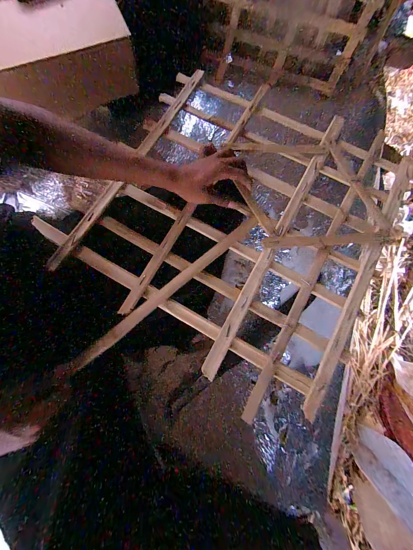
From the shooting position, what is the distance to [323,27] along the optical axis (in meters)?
0.468

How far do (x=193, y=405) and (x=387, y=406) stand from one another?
2.794 feet

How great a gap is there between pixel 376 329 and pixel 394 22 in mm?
1035

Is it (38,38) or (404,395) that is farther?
(404,395)

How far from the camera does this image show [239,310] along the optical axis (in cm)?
35.5

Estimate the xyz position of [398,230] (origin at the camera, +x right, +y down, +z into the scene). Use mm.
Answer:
(900, -229, 1137)

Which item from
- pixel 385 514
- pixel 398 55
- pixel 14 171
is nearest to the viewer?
pixel 14 171

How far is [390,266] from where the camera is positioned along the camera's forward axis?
1.137m

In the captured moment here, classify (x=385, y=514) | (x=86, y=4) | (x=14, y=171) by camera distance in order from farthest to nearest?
1. (x=385, y=514)
2. (x=14, y=171)
3. (x=86, y=4)

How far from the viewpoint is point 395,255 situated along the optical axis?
114.8 centimetres

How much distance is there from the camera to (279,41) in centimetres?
48.9

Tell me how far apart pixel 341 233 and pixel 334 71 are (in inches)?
17.91

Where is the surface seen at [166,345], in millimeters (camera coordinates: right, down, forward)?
(-88, 140, 491)

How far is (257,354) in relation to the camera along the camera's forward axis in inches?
13.71

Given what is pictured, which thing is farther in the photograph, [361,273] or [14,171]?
[14,171]

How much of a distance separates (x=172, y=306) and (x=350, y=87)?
0.694 metres

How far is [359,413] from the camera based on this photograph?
0.979 meters

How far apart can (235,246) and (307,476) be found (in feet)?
1.467

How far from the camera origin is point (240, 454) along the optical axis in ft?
1.518

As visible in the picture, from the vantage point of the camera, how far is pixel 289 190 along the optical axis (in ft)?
1.295

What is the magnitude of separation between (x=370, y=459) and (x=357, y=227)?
0.897 meters

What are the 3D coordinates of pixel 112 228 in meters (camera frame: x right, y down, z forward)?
(-0.162, -0.081, 0.366)
